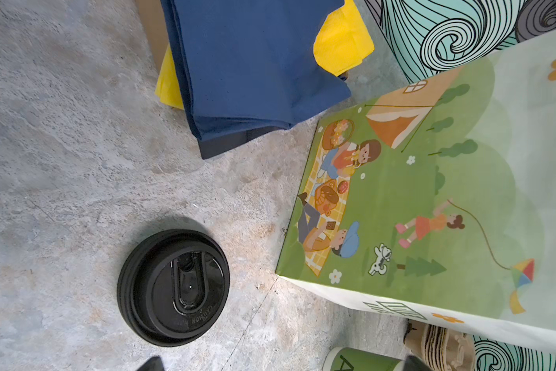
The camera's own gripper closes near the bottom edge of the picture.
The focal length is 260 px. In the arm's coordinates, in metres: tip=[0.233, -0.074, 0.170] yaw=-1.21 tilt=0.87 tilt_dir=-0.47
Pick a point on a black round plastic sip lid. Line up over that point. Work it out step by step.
Black round plastic sip lid: at (173, 283)
Spot straight below the gripper: (159, 302)
Gap right in the image ≈ 0.010 m
Gap up in the image ≈ 0.011 m
Image right, in the arm's axes = (cos(yaw), sin(yaw)) = (cos(-1.21), sin(-1.21)) = (0.353, -0.936)
Image up, in the arm's axes = (-sin(yaw), cos(yaw)) = (0.936, 0.353)
Move = gap right × image right + gap up × image up = 0.010 × (0.353, -0.936) + 0.011 × (0.936, 0.353) = (0.014, -0.005) m
New position = tip + move = (0.233, -0.074) + (0.014, -0.005) = (0.247, -0.079) m
Distance to move = √(0.014² + (-0.005)²) = 0.015 m
Lined up before the move (within 0.02 m)? 0.015 < 0.02, so yes
